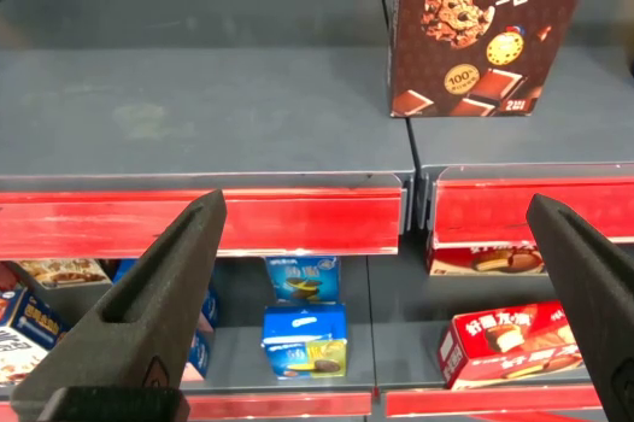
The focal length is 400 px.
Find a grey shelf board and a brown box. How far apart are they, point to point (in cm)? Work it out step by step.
Grey shelf board: at (199, 92), depth ≈ 26.6 cm
Brown box: at (475, 47), depth ≈ 21.2 cm
Difference in the image plane ≈ 16.9 cm
Depth difference = 26.6 − 21.2 = 5.4 cm
Distance = √(difference in the image plane² + depth difference²) = √(16.9² + 5.4²) = 17.7 cm
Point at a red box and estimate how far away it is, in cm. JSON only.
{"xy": [506, 344], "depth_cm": 48.0}
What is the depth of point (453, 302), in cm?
61.7
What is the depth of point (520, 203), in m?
0.227
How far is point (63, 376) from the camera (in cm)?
6.4
